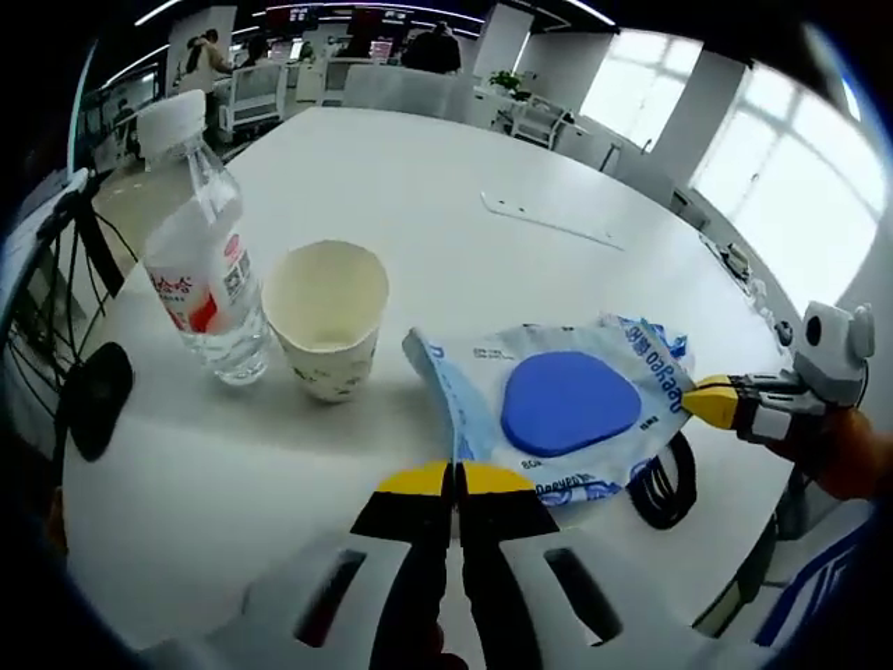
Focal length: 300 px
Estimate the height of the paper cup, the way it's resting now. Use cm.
It's 7.7cm tall.

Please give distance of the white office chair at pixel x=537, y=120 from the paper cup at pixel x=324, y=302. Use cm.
About 336.0cm.

